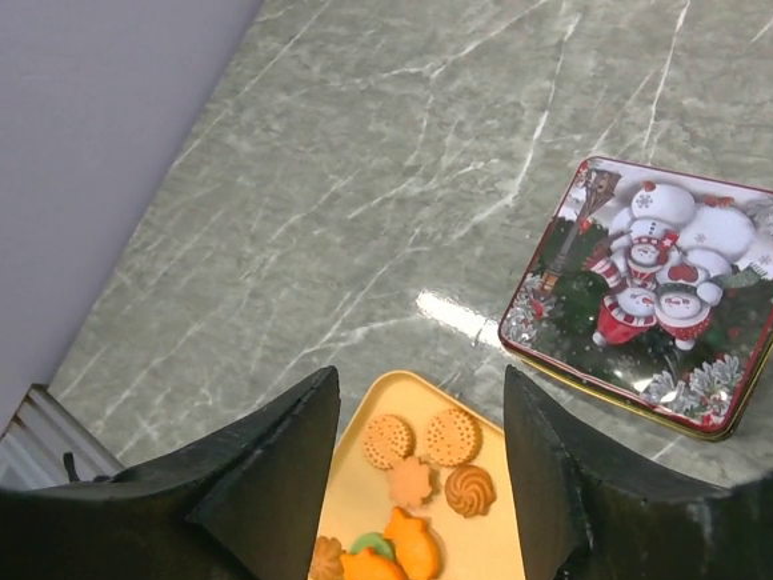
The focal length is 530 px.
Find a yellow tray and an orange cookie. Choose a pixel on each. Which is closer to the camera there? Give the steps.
Yellow tray: at (481, 552), depth: about 42.1 cm
Orange cookie: at (389, 439), depth: about 46.4 cm
Compare the depths: 42.1 < 46.4
Closer: yellow tray
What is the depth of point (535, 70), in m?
0.522
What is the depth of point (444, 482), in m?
0.446
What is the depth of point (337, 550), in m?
0.464
